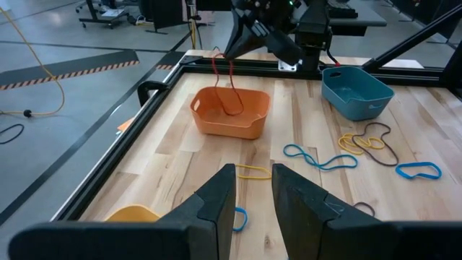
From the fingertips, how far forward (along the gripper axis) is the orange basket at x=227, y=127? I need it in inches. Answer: 13.1 in
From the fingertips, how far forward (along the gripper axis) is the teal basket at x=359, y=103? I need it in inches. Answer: 14.5 in
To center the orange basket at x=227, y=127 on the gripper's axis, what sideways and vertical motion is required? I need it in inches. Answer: left: 0.9 in; down: 3.6 in
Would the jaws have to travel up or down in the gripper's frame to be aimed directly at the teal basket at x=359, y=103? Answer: down
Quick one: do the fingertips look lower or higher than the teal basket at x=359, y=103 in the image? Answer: lower
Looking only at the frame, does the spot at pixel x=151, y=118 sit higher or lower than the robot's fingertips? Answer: higher
